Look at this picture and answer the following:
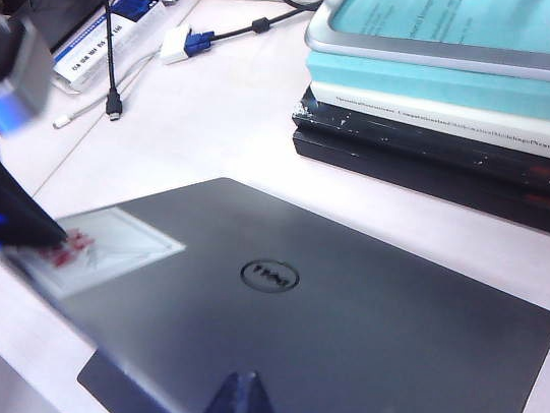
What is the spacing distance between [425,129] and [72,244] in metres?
0.28

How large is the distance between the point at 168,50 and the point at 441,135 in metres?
0.43

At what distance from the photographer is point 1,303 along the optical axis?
529 millimetres

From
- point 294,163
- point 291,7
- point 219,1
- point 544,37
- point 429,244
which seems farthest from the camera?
point 219,1

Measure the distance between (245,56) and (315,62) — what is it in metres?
0.22

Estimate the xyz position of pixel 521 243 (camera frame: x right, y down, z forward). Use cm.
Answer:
(19.0, 2.9, 35.2)

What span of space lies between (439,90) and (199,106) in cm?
32.4

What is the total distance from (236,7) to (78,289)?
543 millimetres

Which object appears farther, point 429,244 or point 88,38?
point 88,38

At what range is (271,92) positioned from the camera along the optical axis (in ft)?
1.80

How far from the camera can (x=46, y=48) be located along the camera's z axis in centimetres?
21.9

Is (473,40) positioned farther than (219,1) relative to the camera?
No

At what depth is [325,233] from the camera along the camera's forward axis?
0.38m

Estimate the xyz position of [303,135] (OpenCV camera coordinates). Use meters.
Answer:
(0.028, -0.070, 0.456)

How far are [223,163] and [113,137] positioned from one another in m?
0.19

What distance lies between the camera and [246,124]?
53.6 centimetres

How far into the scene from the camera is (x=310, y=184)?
0.46 meters

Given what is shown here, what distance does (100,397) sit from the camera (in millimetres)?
411

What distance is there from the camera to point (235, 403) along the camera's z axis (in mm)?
86

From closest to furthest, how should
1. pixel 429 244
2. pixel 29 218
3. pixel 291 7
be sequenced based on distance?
pixel 29 218
pixel 429 244
pixel 291 7

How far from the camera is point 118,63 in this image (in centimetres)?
70.8

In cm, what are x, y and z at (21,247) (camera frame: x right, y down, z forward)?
(-15.4, 2.5, 28.8)

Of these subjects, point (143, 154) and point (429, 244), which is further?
point (143, 154)
